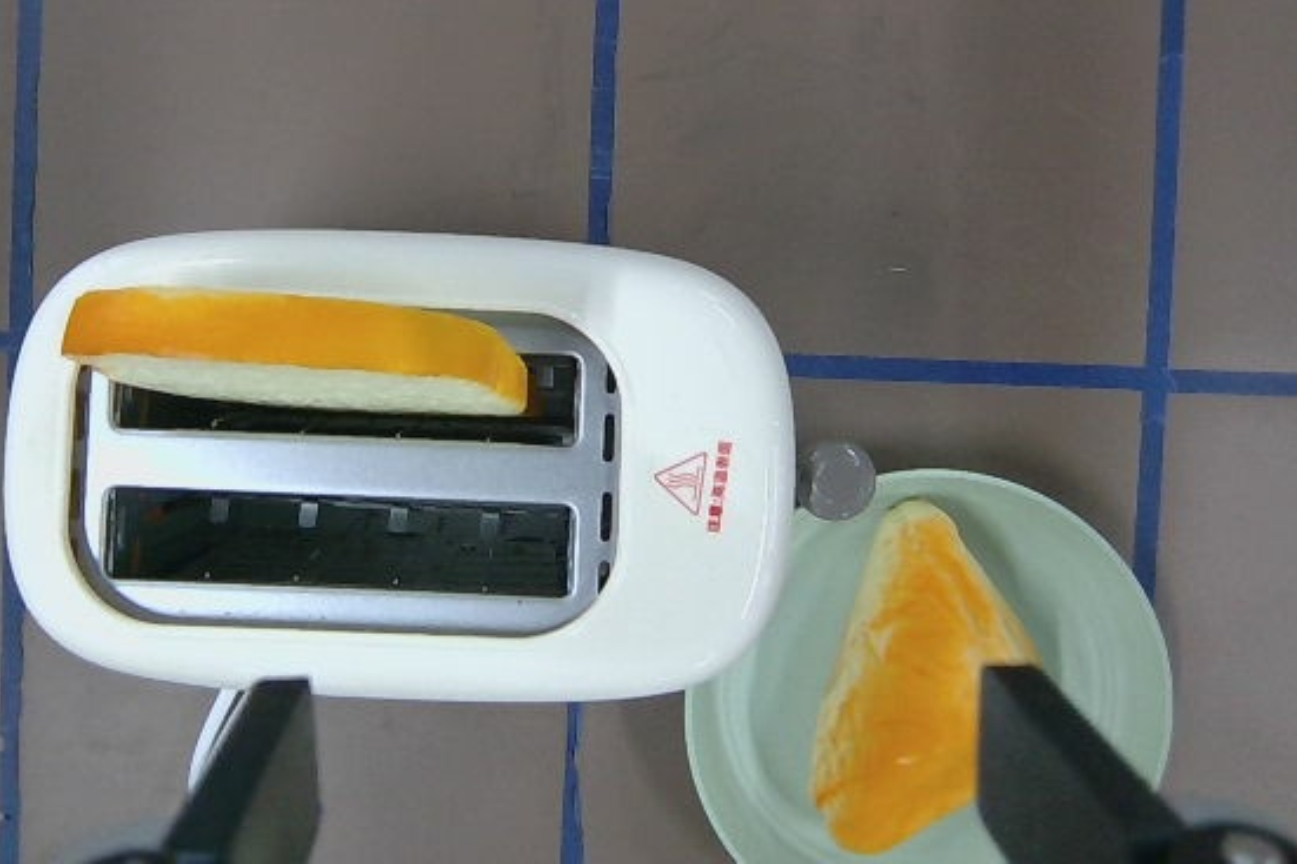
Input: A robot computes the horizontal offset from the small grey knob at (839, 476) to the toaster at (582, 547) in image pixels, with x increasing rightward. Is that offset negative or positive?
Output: negative
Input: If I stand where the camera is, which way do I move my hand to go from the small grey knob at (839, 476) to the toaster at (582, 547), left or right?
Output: left
